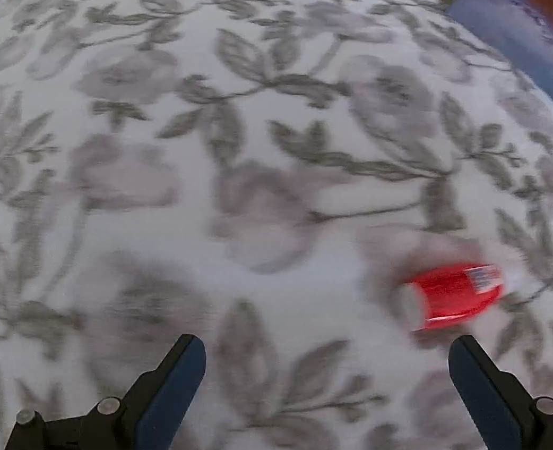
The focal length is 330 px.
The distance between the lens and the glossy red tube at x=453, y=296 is 12.2 centimetres.
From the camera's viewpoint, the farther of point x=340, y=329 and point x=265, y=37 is point x=265, y=37.
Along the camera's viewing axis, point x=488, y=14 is 20.9 centimetres out.
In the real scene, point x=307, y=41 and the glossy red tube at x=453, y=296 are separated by 18.0 centimetres, point to point.
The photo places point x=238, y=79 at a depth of 17.6 centimetres.
